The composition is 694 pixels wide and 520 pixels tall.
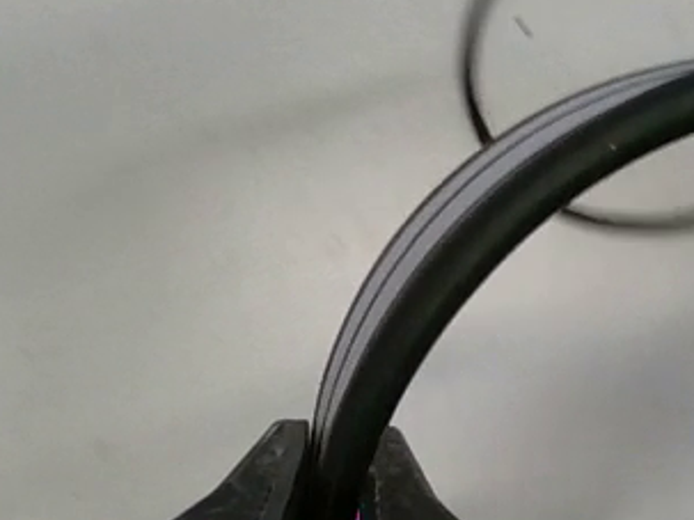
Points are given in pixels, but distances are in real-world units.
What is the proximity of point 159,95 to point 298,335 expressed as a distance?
4.03 inches

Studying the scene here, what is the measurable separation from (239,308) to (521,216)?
22.7cm

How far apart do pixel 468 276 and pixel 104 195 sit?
246 mm

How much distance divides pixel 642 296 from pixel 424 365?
3.40 inches

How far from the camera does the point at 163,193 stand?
1.097ft

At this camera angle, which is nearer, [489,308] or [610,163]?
[610,163]

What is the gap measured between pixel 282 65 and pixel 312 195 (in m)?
0.050

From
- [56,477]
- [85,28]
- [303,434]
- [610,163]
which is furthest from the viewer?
[85,28]

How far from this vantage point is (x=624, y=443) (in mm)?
328

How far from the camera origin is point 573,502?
325 mm

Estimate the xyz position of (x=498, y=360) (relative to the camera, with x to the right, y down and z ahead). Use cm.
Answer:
(5.6, 3.8, 33.1)

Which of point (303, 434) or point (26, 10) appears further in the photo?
point (26, 10)

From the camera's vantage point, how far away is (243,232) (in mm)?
334

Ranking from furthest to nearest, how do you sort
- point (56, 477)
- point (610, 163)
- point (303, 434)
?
point (56, 477)
point (303, 434)
point (610, 163)

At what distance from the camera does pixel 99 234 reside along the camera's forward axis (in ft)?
1.089

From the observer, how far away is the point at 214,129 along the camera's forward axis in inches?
13.31

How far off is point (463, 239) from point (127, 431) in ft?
0.787

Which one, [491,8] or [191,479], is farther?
[491,8]

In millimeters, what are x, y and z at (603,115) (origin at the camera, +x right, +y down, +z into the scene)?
(33, -18, 115)

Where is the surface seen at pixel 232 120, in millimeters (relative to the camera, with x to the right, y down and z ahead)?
(-42, -51, 339)

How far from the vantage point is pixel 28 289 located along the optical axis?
329 mm

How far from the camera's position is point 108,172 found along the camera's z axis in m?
0.335

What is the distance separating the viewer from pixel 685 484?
32.7 centimetres
